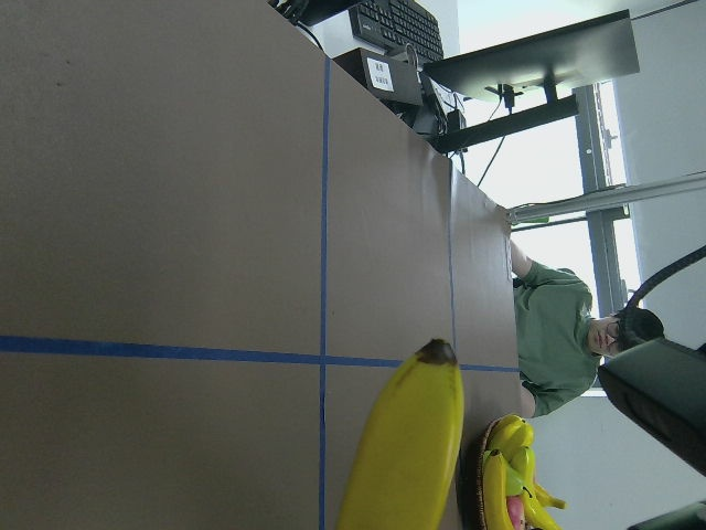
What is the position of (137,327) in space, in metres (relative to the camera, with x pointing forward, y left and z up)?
(0.400, 0.168, -0.047)

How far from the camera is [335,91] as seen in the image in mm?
690

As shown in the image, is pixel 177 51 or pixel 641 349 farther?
pixel 177 51

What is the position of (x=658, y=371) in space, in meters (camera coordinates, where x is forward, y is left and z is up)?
(0.199, -0.119, -0.041)

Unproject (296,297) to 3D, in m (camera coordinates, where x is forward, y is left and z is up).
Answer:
(0.568, 0.063, -0.034)

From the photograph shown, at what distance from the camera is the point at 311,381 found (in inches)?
22.63

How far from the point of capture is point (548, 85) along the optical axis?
1.039 metres

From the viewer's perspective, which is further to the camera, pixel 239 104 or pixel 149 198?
pixel 239 104

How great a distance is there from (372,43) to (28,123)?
80.1 cm

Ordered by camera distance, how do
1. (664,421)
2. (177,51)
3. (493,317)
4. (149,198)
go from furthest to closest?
(493,317)
(177,51)
(149,198)
(664,421)

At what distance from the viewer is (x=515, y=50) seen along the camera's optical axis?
2.729 feet

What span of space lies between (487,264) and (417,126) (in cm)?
33.9

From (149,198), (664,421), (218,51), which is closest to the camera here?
(664,421)

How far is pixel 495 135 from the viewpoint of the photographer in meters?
1.095

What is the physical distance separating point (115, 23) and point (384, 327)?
48.3cm

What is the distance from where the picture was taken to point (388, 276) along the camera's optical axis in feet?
2.480

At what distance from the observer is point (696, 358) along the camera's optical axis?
0.196 m

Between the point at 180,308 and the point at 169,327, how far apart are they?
0.020 metres

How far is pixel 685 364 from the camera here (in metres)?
0.195

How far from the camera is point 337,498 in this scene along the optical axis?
589mm

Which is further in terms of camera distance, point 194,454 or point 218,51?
point 218,51

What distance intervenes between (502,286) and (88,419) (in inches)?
40.44

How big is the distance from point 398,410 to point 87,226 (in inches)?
11.69
